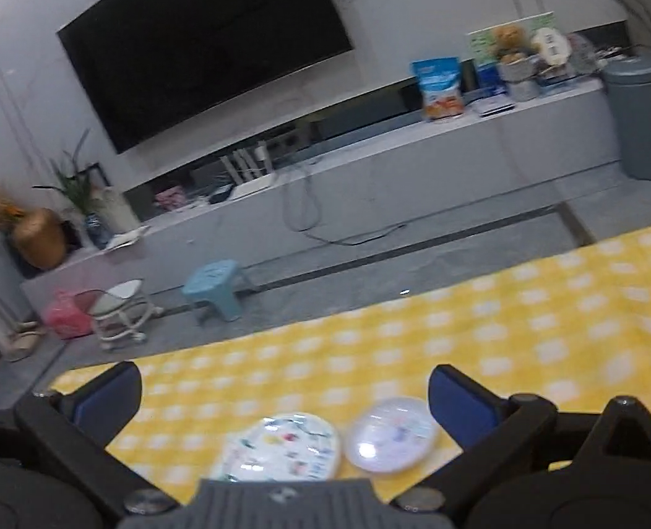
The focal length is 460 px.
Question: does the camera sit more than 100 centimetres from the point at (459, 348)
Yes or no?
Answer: No

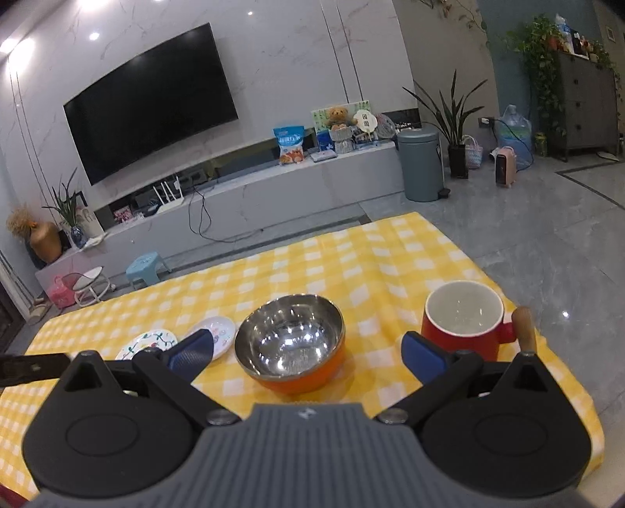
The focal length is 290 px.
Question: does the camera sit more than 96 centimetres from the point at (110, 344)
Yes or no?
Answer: No

